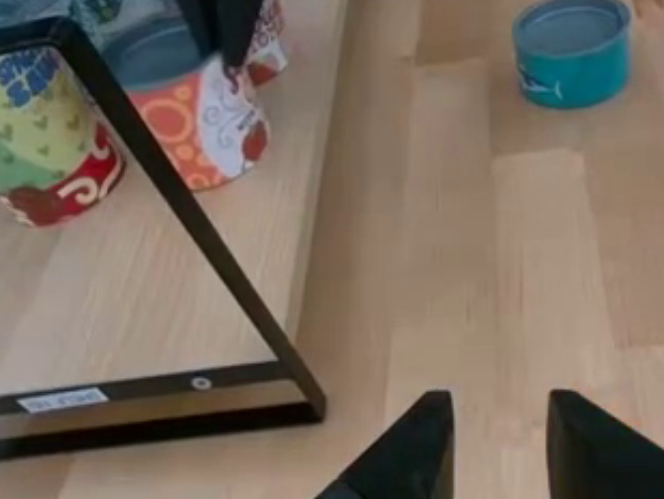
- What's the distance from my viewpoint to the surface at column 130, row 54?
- 340 mm
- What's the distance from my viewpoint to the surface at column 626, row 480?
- 69 mm
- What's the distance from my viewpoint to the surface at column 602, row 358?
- 268 mm
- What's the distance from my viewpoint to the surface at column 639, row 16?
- 419 mm
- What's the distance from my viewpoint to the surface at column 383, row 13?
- 511 mm
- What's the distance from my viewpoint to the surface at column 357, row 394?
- 294 mm
